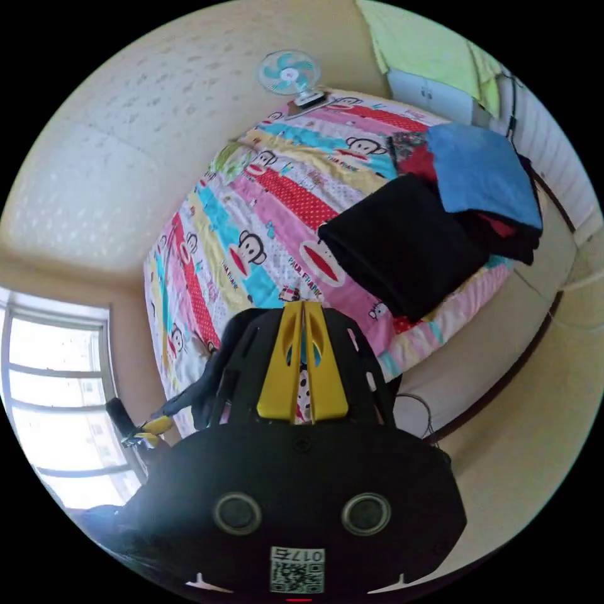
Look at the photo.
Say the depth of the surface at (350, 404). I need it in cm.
6.2
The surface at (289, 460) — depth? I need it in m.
0.040
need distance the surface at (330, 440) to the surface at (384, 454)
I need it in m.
0.018
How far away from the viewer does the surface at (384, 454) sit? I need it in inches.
1.6
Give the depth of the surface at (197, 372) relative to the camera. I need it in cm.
55.6
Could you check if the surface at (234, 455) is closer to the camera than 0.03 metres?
Nope
